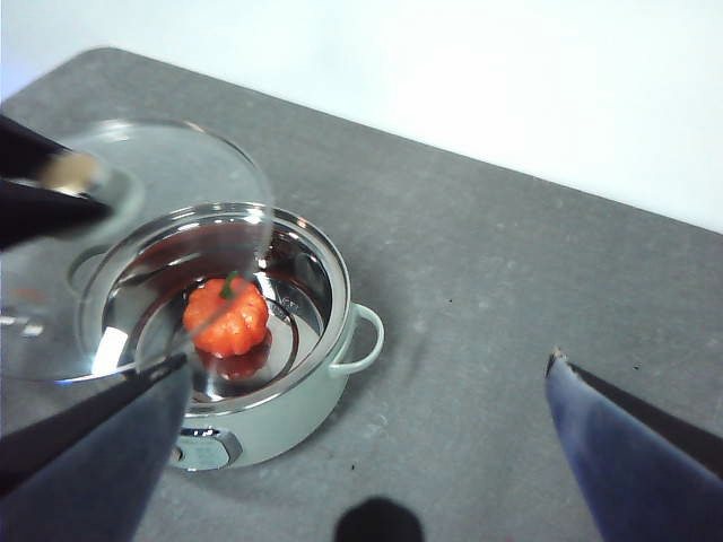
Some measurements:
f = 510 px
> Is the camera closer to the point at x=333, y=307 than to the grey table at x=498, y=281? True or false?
true
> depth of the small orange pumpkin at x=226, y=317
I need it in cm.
47.5
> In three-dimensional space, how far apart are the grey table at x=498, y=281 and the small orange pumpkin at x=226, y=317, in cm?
36.3
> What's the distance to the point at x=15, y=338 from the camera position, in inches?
22.3
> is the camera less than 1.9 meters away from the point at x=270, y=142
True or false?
true
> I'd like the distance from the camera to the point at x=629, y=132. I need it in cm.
70.7
